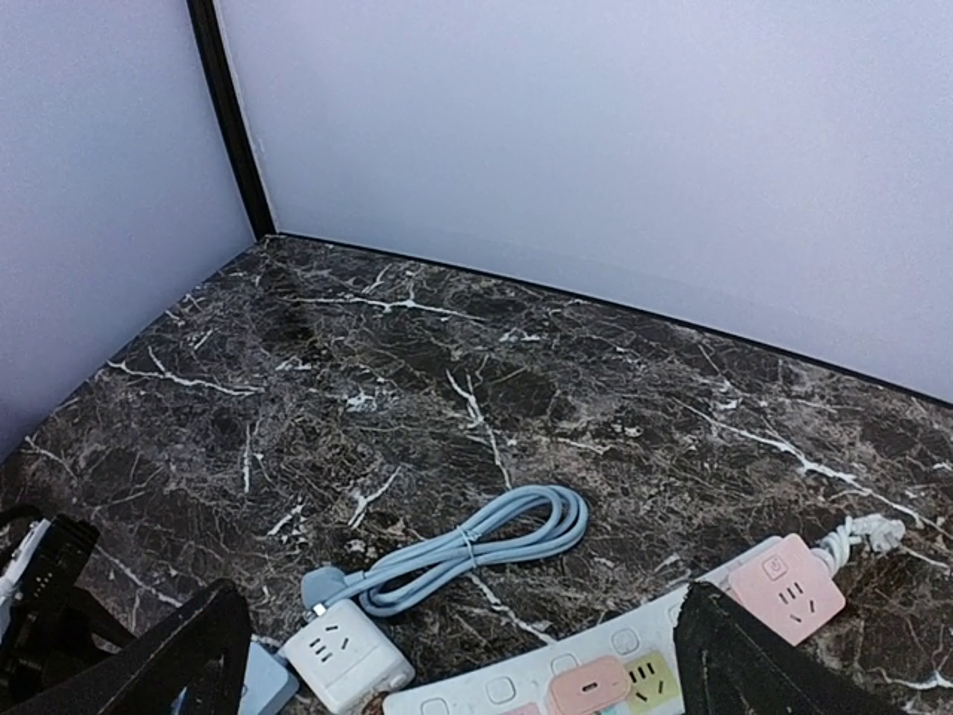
If the robot clears objects from right to left in the image, which does it pick first, the white power strip at <511, 685> or the plug at <338, 654>?
Answer:
The white power strip.
If the plug at <338, 654> and the white power strip at <511, 685> traded places in a tray, with the plug at <338, 654> moving to where the white power strip at <511, 685> is, which way in the image would the plug at <338, 654> move, left or right?
Answer:
Right.
